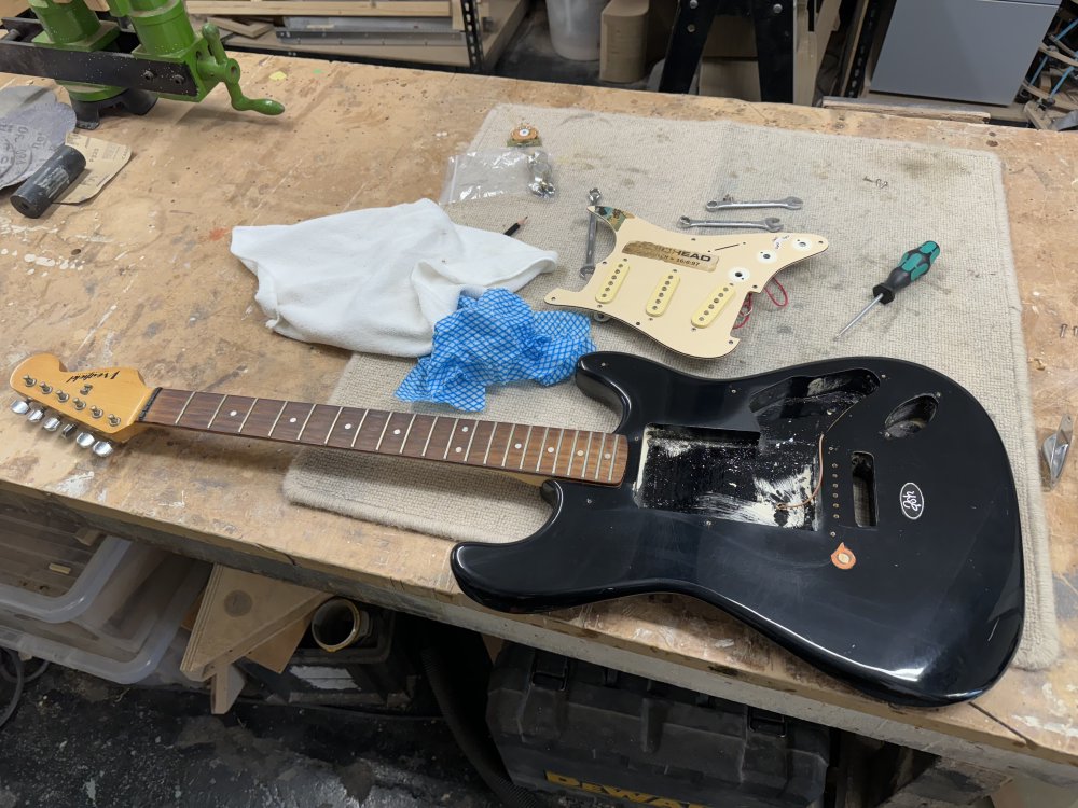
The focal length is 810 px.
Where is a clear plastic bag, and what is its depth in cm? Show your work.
Position in the image: (497, 175)
Edges: (442, 184), (553, 168)
Span in pixels = √((553 - 442)² + (184 - 168)²) = 112 px
Actual span ≈ 15.7 cm
Depth = focal length · actual span / span in pixels = 810 · 15.7 / 112 = 113.5 cm
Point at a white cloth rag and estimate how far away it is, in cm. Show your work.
Position in the image: (377, 274)
Edges: (261, 280), (555, 264)
Span in pixels = √((555 - 261)² + (280 - 264)²) = 294 px
Actual span ≈ 36.0 cm
Depth = focal length · actual span / span in pixels = 810 · 36.0 / 294 = 99.2 cm
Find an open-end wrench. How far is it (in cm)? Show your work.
Position in the image: (734, 225)
Edges: (677, 222), (782, 225)
Span in pixels = √((782 - 677)² + (225 - 222)²) = 105 px
Actual span ≈ 13.3 cm
Depth = focal length · actual span / span in pixels = 810 · 13.3 / 105 = 102.6 cm
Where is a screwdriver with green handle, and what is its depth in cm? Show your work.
Position in the image: (900, 278)
Edges: (835, 338), (937, 244)
Span in pixels = √((937 - 835)² + (338 - 244)²) = 139 px
Actual span ≈ 16.2 cm
Depth = focal length · actual span / span in pixels = 810 · 16.2 / 139 = 94.4 cm
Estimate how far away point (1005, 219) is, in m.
1.019
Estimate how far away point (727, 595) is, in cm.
72.5
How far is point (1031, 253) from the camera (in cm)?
99.3
